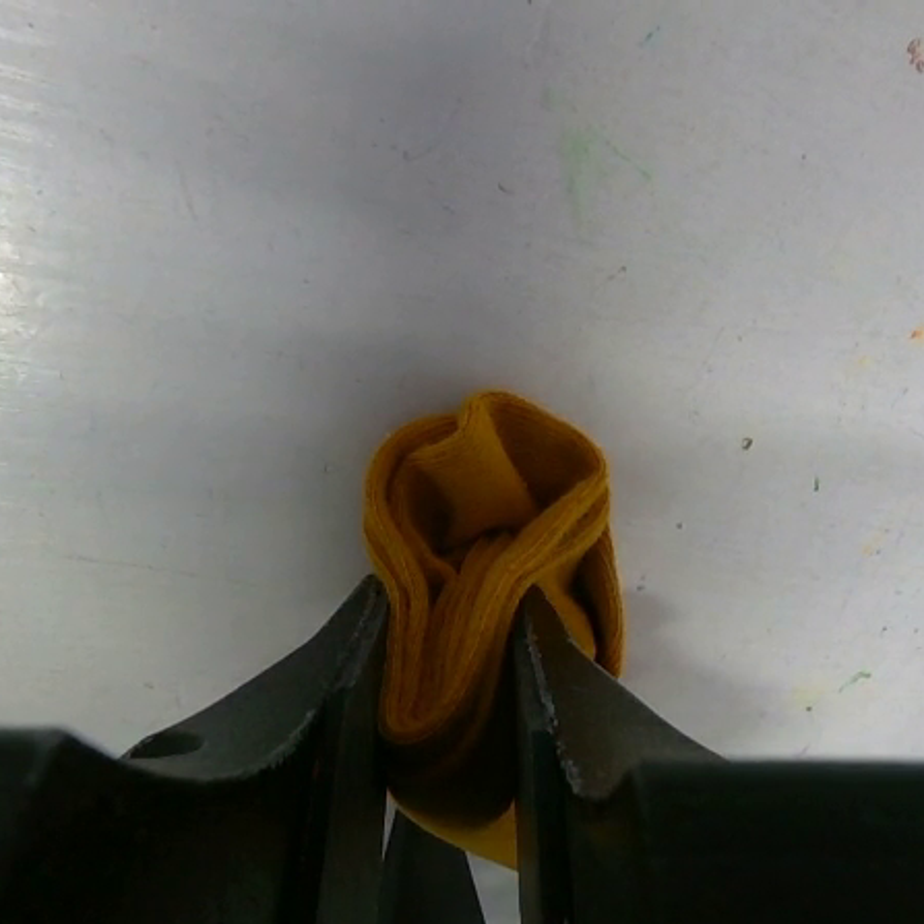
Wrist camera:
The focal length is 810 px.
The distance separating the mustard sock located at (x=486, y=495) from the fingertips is 2 cm.
